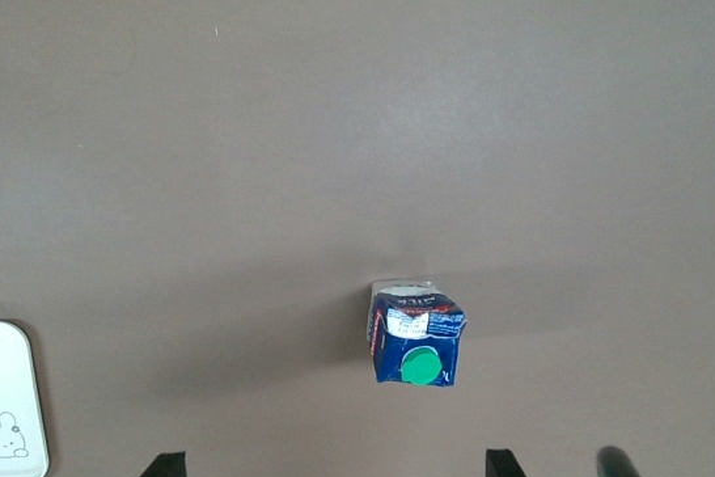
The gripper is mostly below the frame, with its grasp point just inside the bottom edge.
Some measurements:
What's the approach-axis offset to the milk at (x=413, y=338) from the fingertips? 249 mm.
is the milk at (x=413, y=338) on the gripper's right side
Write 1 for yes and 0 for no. 1
